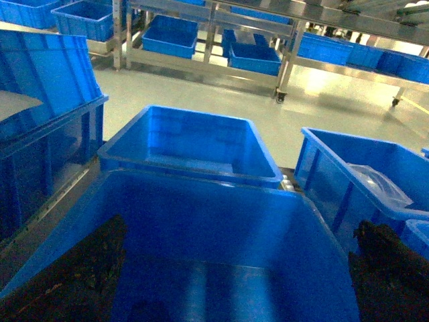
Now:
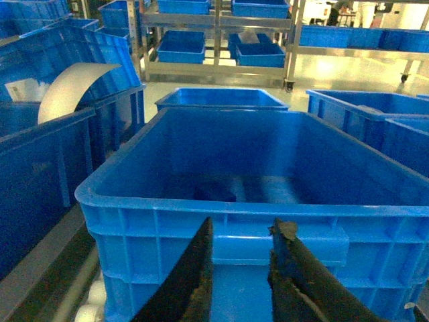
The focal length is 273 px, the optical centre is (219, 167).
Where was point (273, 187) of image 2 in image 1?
[247, 293]
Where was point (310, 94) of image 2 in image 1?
[306, 135]
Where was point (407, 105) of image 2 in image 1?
[413, 165]
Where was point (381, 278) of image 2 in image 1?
out of view
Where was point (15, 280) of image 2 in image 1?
out of view
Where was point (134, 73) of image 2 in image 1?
[92, 83]
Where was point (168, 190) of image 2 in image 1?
hidden
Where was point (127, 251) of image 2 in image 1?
out of view
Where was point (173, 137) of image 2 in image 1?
[117, 209]
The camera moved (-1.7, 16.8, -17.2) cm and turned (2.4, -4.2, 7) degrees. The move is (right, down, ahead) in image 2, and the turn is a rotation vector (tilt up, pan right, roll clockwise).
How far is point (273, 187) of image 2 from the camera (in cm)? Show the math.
In image 1: (247, 293)
Lens distortion: small
Corrected for the turn = (247, 293) rotated by (-2.4, 4.2, -7) degrees = (285, 303)
Shift in y = 303 - 187 = 116 px
Pixels from centre = 303 - 167 = 136 px
Depth = (focal length * move down - pixels from centre * move ahead) / shift = (273 * 16.8 - 136 * (-17.2)) / 116 = (4586.4 - (-2339.2)) / 116 = 6925.6 / 116 = 59.7 cm
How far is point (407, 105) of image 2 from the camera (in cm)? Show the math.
In image 1: (413, 165)
Lens distortion: small
Corrected for the turn = (413, 165) rotated by (-2.4, 4.2, -7) degrees = (443, 150)
Shift in y = 150 - 105 = 45 px
Pixels from centre = 150 - 167 = -17 px
Depth = (focal length * move down - pixels from centre * move ahead) / shift = (273 * 16.8 - (-17) * (-17.2)) / 45 = (4586.4 - 292.4) / 45 = 4294 / 45 = 95.4 cm
